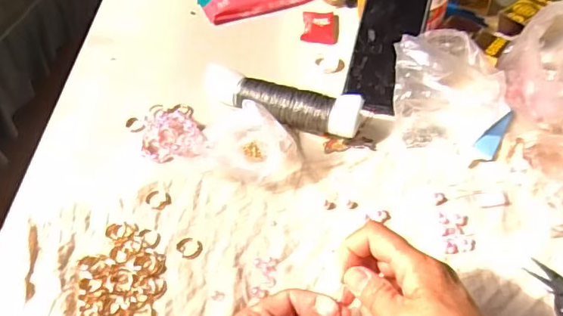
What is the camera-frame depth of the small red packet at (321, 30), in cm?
68.6
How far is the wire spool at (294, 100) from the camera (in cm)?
56.8
